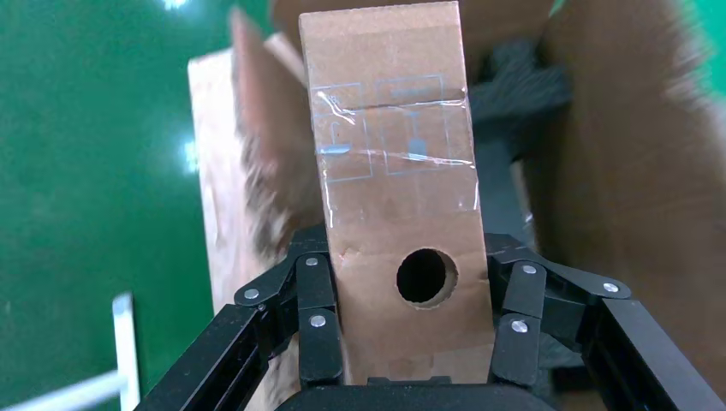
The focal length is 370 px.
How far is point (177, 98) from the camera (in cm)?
49.7
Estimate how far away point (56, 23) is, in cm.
53.2
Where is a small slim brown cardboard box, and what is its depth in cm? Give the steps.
Position in the image: (396, 166)
Edge pixels: (323, 199), (477, 182)
Size in the image = sqrt((477 - 323)^2 + (199 - 182)^2) = 155 px
Actual size: about 5.3 cm
Depth = focal length * actual size / size in the image = 370 * 5.3 / 155 = 12.7 cm
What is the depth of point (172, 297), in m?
0.49
